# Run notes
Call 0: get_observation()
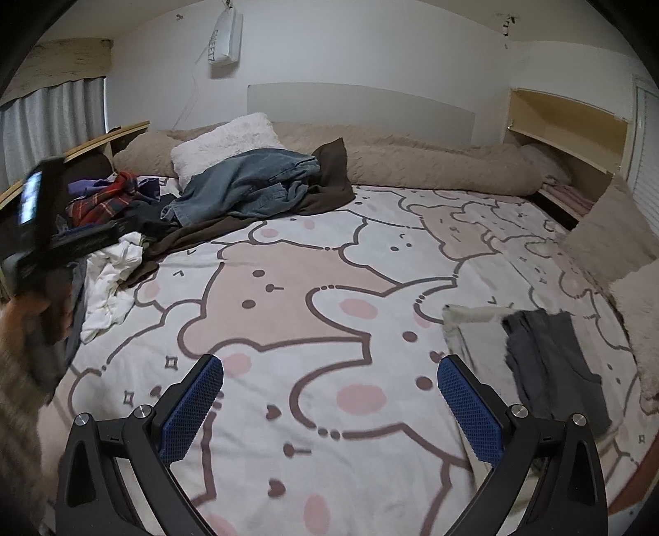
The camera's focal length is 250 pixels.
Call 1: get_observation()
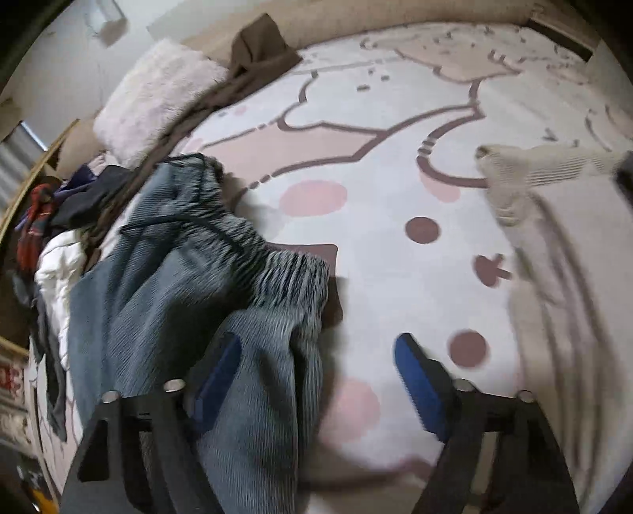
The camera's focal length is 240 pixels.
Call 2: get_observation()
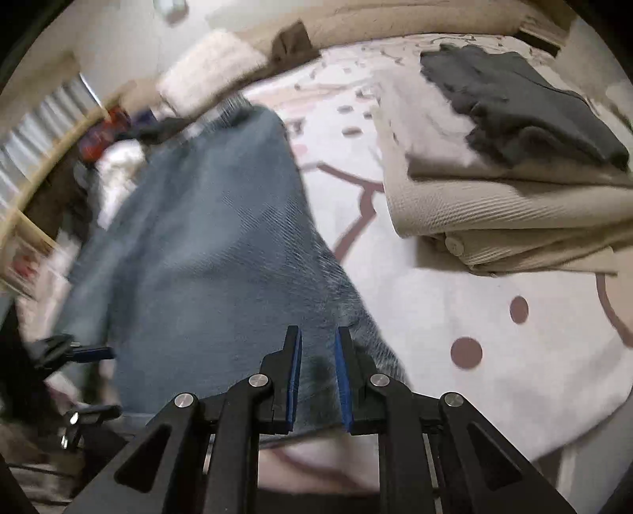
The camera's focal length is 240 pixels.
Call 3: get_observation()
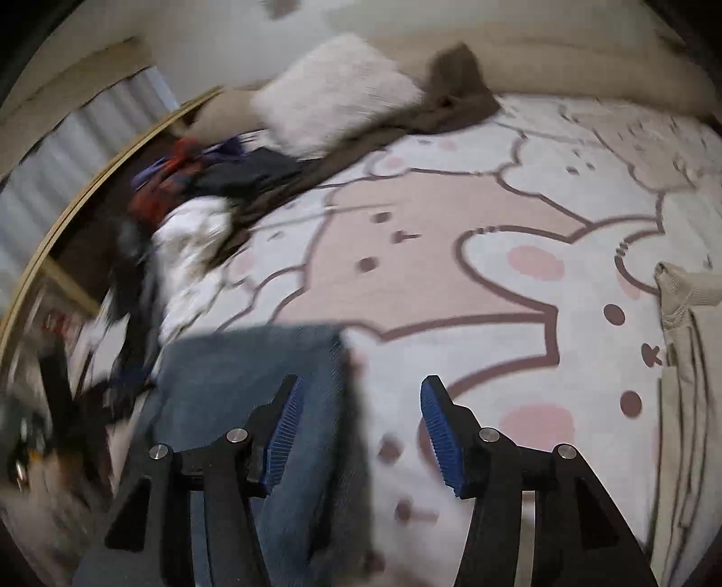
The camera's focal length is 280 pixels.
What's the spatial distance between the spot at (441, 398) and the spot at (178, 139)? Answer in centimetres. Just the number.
114.3

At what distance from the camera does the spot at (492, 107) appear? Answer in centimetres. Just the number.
44.2

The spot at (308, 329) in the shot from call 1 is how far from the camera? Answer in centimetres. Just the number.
12.7

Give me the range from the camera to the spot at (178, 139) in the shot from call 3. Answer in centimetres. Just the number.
70.8

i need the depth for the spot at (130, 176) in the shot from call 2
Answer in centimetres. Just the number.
47.3

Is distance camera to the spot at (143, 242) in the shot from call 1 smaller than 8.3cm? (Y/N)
N

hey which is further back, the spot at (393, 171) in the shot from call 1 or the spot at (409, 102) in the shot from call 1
spot at (409, 102) in the shot from call 1

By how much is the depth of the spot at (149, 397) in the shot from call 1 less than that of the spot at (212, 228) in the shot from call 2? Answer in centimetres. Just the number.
14.8

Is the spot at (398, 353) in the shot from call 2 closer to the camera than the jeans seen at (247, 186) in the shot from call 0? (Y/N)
Y

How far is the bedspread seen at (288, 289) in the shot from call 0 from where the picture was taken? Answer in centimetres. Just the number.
44.5

